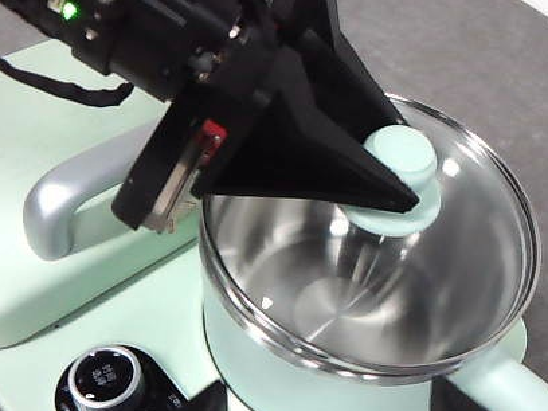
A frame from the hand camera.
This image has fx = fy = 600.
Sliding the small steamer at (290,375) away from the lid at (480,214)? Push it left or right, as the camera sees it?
Left.
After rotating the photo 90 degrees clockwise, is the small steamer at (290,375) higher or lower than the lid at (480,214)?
Higher.
